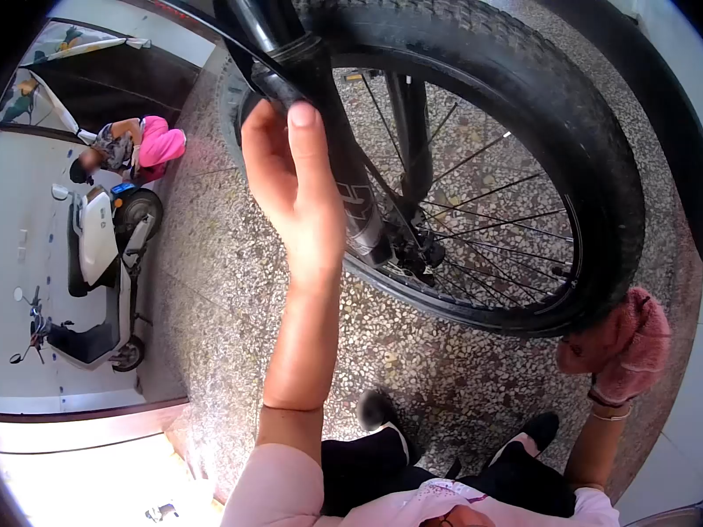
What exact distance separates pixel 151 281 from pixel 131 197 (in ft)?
2.037

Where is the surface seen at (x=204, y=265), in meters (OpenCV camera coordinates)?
(-0.695, 0.001, 1.144)

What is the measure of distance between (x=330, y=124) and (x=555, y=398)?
673 mm

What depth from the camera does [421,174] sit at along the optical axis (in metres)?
0.294

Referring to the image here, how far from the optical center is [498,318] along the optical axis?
1.367 ft

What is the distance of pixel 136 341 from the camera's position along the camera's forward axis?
5.136 feet

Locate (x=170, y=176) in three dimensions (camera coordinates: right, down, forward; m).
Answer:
(-1.287, -0.632, 1.538)

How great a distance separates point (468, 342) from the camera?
558 millimetres

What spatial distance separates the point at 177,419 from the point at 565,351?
2.058m

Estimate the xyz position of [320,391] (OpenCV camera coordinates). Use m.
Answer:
(-0.034, 0.135, 0.264)

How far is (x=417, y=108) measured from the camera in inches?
9.28

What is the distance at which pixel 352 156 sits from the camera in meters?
0.181

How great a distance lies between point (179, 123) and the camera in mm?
1885

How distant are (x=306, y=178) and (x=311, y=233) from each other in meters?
0.035

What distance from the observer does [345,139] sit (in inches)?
6.77

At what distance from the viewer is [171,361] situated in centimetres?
134.7
